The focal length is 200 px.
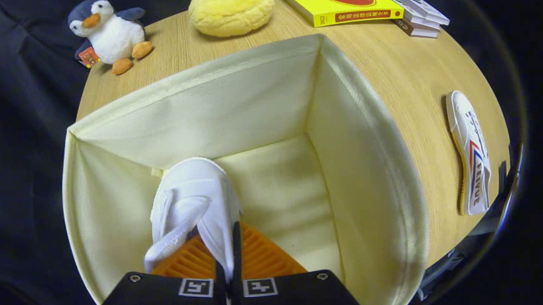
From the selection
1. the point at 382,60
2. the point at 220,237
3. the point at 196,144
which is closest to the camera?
the point at 220,237

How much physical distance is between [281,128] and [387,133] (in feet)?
0.454

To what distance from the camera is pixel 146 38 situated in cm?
36.1

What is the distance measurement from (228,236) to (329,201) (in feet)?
0.530

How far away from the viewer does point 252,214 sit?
0.802 ft

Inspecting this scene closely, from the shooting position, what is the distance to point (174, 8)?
1.409 feet

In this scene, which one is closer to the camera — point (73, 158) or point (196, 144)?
point (73, 158)

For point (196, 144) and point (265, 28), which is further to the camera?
point (265, 28)

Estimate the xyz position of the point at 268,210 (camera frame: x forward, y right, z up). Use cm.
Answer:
(24.4, -0.2, -8.2)

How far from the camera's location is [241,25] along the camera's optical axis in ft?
0.946

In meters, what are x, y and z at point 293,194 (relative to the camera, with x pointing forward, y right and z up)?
(0.245, 0.028, -0.058)

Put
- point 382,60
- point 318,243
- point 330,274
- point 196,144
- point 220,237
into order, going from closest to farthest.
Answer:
1. point 330,274
2. point 220,237
3. point 196,144
4. point 318,243
5. point 382,60

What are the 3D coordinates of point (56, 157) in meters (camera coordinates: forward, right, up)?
(0.482, -0.859, -0.042)

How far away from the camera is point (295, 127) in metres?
0.233

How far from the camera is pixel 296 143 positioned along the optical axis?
0.844ft

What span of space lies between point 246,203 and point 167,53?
1.225 ft

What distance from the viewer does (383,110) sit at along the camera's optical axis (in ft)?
0.318

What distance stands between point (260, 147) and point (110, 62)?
15.51 inches

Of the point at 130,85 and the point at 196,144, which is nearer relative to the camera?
the point at 196,144

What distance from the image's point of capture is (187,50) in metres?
0.339

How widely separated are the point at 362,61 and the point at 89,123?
16.29 inches

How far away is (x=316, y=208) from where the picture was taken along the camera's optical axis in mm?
240

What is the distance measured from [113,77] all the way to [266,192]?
0.446 meters
